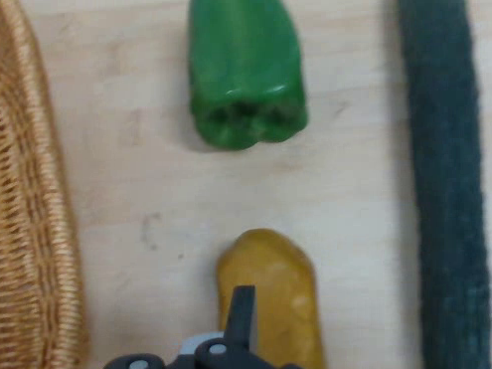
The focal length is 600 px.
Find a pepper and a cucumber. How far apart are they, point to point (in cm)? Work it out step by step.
Pepper: pixel (246, 68), depth ≈ 30.0 cm
Cucumber: pixel (448, 185), depth ≈ 31.0 cm
Offset across the image ≈ 11.8 cm
Depth offset = 31.0 − 30.0 = 1.0 cm
Distance = √(offset across the image² + depth offset²) = √(11.8² + 1.0²) = 11.8 cm
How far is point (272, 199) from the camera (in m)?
0.34
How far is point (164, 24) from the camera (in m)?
0.38
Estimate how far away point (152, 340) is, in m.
0.32
